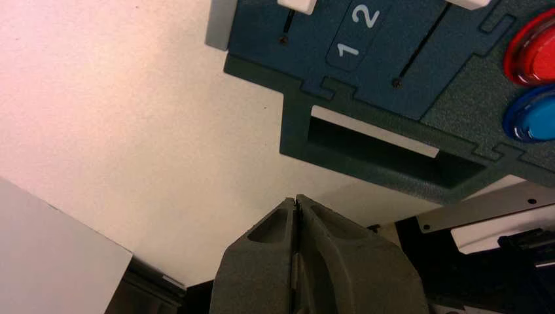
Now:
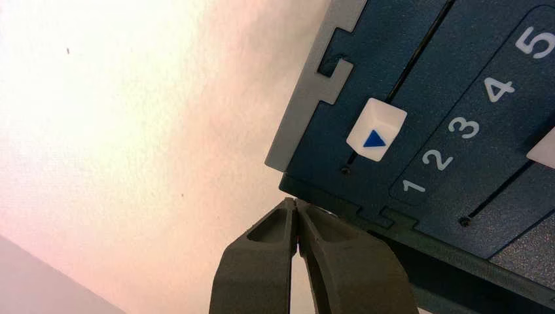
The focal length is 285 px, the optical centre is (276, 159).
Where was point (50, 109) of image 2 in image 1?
out of view
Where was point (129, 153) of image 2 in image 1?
out of view
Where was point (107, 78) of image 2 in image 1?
out of view
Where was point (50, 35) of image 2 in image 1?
out of view
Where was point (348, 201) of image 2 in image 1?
moved
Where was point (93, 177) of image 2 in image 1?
out of view
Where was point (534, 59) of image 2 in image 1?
out of view
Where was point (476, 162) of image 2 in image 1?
moved
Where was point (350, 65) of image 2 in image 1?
out of view
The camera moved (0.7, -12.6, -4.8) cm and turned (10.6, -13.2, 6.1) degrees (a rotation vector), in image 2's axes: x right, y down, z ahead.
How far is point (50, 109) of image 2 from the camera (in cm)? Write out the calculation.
Match in image 1: out of view, so can't triangulate
Depth by eye: about 25.1 cm
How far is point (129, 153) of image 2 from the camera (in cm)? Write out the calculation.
Match in image 1: out of view, so can't triangulate
Depth by eye: about 25.9 cm
